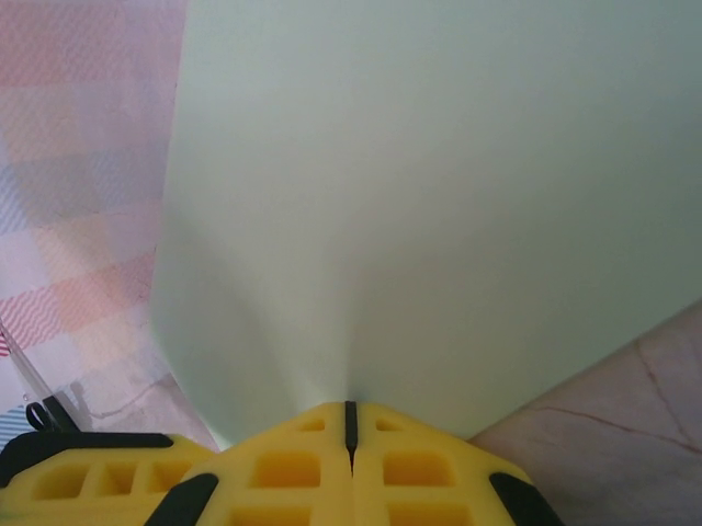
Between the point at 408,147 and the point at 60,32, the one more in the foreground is the point at 408,147.
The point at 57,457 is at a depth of 104 mm.
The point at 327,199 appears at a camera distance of 78 mm.
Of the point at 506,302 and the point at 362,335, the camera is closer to the point at 506,302.
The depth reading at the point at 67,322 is 270 mm.
